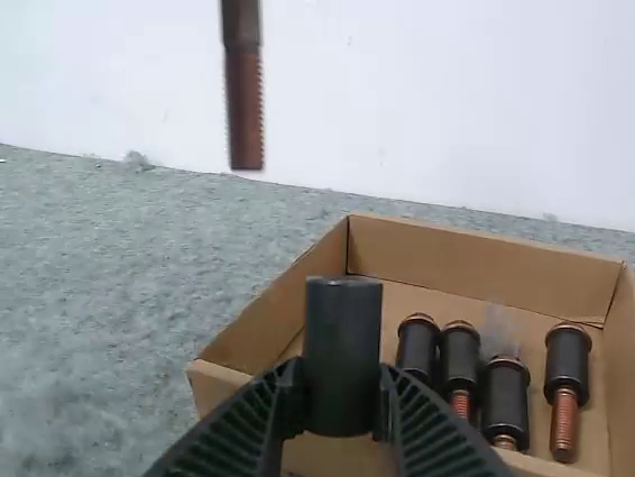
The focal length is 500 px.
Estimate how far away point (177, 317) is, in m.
0.277
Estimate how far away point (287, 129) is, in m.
0.455
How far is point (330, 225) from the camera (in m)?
0.396
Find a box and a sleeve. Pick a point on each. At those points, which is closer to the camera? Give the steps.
Box: pixel (482, 262), depth ≈ 28.0 cm
Sleeve: pixel (342, 357), depth ≈ 11.6 cm
Depths: 11.6 < 28.0
Answer: sleeve
